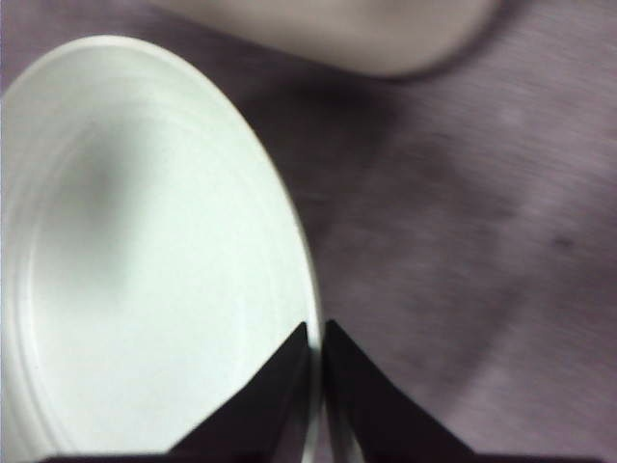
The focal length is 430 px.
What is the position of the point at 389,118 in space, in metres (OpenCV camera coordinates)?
(0.036, -0.055, 0.214)

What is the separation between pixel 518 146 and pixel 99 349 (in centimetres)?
19.5

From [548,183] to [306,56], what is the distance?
12.4 centimetres

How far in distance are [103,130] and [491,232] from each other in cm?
16.4

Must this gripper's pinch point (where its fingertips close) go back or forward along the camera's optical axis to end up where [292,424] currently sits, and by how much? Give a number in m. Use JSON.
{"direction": "back", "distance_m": 0.037}

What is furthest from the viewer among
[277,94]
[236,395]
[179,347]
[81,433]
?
[277,94]

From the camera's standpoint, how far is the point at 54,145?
18.0 centimetres

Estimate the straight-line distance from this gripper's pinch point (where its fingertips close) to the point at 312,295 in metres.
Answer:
0.018

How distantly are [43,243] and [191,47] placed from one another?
0.148 meters

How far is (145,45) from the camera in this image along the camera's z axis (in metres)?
0.133

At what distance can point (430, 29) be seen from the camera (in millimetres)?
162

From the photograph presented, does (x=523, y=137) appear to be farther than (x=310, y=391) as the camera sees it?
Yes

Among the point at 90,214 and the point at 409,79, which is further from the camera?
the point at 409,79

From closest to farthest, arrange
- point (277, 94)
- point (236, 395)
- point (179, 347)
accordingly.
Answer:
1. point (236, 395)
2. point (179, 347)
3. point (277, 94)

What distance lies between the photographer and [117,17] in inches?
11.73

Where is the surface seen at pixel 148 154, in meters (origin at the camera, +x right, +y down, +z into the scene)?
(-0.062, -0.028, 0.161)

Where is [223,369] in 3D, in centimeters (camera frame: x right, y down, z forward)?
(-3.0, 4.6, 14.2)

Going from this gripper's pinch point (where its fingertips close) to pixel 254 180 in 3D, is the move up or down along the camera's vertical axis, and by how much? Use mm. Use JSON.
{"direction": "up", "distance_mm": 45}

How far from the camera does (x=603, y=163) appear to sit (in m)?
0.178

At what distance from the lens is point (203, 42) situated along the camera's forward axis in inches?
10.47

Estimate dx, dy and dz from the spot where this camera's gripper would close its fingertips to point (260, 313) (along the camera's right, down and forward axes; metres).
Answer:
(-0.018, -0.004, 0.011)

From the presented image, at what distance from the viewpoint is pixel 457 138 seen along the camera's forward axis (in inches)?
7.89

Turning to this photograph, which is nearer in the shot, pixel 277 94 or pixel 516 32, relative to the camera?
pixel 516 32

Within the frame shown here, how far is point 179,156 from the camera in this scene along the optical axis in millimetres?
152

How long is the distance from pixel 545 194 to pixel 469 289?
5.1 centimetres

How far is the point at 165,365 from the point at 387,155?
0.441ft

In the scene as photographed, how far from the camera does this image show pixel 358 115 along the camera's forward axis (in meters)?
0.221
